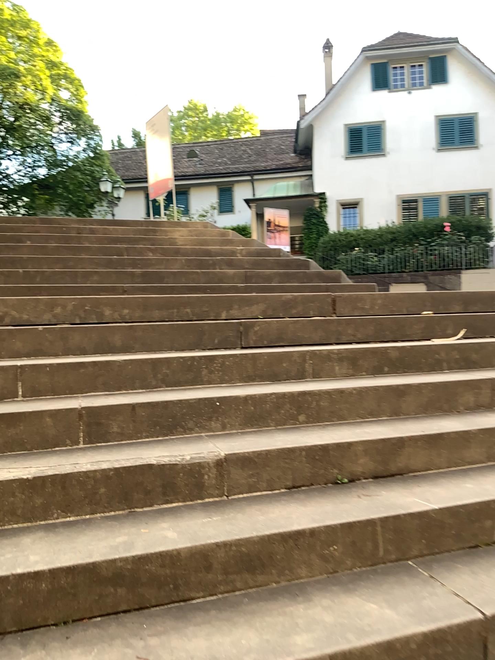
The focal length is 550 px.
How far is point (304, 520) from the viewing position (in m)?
1.59

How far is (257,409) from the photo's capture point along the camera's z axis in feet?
7.51

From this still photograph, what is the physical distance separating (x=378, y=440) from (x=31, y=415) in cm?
132

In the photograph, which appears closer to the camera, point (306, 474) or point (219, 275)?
point (306, 474)

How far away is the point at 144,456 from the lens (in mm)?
1865

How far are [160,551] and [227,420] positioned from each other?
2.70 feet

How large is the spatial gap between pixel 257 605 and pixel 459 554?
679 mm

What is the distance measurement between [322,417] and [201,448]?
556 millimetres

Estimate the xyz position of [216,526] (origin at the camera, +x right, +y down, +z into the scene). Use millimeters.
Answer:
(-85, 575, 1566)

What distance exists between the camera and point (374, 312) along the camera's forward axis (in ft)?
10.9

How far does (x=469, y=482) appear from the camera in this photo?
6.17 ft

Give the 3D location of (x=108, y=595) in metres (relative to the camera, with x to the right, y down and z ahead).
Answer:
(-0.36, 0.71, 1.44)

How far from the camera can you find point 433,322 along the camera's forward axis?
10.7ft

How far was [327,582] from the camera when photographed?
152cm

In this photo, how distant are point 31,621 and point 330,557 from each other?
2.64 feet

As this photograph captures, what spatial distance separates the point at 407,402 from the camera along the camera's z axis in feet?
7.69

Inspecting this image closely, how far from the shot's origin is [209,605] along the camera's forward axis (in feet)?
4.68

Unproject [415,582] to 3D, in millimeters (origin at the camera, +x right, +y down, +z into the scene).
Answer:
(454, 700, 1489)

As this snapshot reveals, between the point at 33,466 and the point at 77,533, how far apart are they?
0.32 metres
